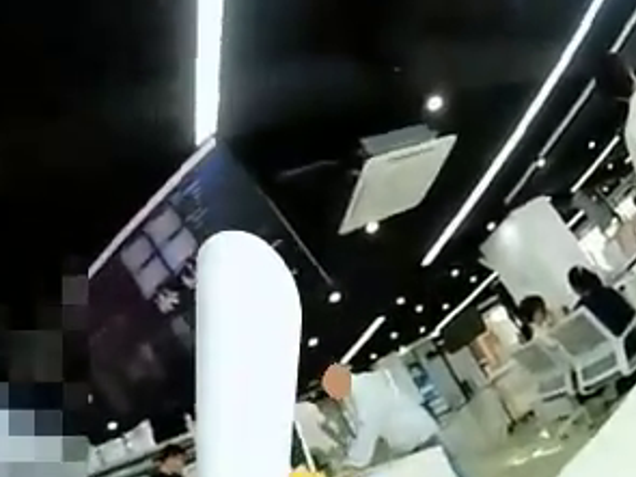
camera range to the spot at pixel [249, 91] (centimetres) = 253.2
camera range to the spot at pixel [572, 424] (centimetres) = 311.4
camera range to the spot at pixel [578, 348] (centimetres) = 258.2
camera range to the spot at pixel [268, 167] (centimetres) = 309.5
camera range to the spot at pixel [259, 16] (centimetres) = 216.6
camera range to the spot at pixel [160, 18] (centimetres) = 187.5
